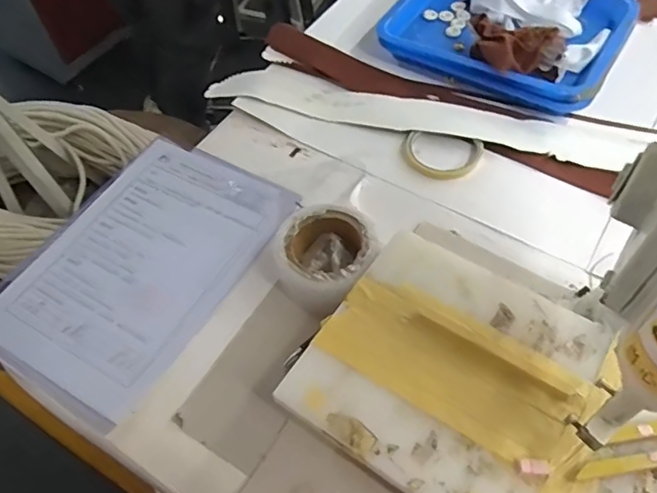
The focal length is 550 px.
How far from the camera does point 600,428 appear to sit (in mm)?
358

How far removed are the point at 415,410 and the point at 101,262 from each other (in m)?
0.361

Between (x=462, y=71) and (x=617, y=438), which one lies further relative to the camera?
(x=462, y=71)

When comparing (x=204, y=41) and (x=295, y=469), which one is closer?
(x=295, y=469)

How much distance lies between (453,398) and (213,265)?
0.282 meters

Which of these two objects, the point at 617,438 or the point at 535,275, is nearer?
the point at 617,438

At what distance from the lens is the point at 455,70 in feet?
2.250

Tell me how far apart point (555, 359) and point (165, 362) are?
345mm

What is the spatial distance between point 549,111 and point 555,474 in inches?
17.45

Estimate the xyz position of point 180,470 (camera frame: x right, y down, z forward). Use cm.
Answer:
(-12.5, 18.9, 46.1)

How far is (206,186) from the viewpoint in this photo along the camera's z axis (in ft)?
2.072

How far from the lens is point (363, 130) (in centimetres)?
66.5

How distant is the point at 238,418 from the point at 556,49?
53.2 centimetres

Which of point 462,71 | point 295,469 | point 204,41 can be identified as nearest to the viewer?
point 295,469

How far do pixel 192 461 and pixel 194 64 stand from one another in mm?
1103

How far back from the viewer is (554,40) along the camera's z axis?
62.9 cm

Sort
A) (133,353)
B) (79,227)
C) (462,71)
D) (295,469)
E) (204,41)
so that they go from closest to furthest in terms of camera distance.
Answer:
(295,469) < (133,353) < (79,227) < (462,71) < (204,41)

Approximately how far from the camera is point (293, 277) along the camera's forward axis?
51.5 cm

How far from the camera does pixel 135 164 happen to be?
0.655 meters

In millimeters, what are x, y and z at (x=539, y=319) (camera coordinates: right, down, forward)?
(176, 61, 459)

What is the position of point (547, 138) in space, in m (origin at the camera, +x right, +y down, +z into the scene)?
(0.248, -0.122, 0.624)

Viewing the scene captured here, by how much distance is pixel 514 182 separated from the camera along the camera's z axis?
2.024ft

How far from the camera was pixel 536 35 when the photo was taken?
2.069 ft
